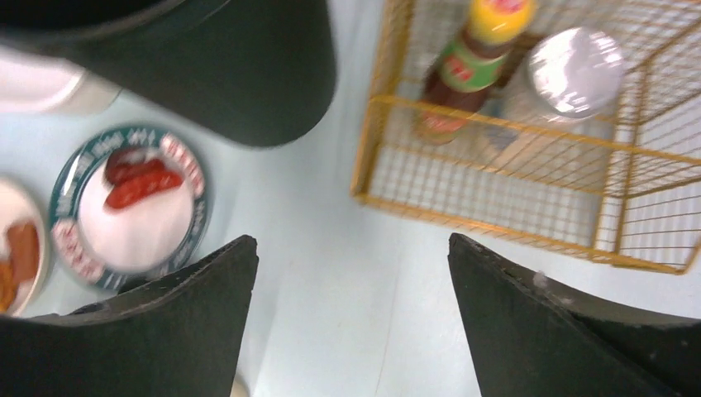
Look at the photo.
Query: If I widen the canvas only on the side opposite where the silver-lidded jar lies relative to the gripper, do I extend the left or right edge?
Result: left
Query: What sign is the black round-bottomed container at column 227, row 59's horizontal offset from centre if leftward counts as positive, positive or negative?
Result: positive
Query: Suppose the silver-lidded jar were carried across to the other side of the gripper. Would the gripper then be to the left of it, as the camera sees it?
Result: no
